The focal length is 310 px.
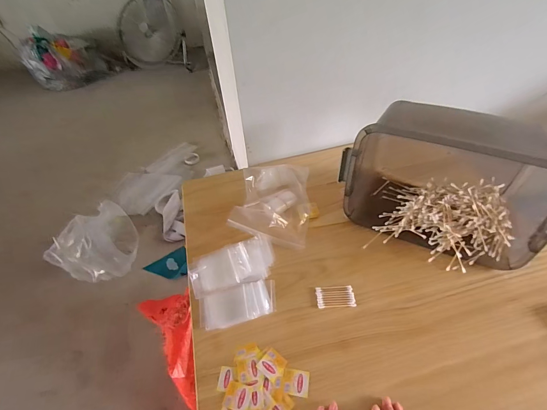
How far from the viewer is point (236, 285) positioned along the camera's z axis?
24.36 inches

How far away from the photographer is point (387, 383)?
505 millimetres

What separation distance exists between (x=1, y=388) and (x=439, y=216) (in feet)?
4.482

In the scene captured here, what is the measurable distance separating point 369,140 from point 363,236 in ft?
0.892

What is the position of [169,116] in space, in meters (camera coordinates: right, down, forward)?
(-0.747, -0.635, 2.210)

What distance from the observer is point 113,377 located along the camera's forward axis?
106.1 cm

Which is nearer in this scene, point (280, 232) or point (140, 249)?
point (280, 232)

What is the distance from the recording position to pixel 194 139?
2.070 meters

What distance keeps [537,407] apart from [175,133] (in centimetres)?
212.4

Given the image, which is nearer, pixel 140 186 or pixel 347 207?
pixel 347 207

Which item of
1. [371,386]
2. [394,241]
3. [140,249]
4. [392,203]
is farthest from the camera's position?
[140,249]

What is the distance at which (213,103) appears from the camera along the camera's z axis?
224.5 centimetres

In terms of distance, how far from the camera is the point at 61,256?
1.258 metres

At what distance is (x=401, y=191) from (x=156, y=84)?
2307mm

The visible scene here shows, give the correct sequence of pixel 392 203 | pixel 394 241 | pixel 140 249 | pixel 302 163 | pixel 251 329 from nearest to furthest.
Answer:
pixel 251 329
pixel 394 241
pixel 392 203
pixel 302 163
pixel 140 249

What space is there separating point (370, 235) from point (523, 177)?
352mm

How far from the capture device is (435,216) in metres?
0.675

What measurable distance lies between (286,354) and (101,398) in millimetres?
858

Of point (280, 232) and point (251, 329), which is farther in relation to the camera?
point (280, 232)

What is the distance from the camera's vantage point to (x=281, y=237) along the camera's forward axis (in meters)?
0.704

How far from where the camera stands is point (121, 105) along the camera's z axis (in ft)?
7.440

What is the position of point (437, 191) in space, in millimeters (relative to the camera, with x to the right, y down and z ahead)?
(377, -30, 710)

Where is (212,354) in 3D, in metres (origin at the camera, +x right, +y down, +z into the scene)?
(-0.110, 0.269, 0.554)
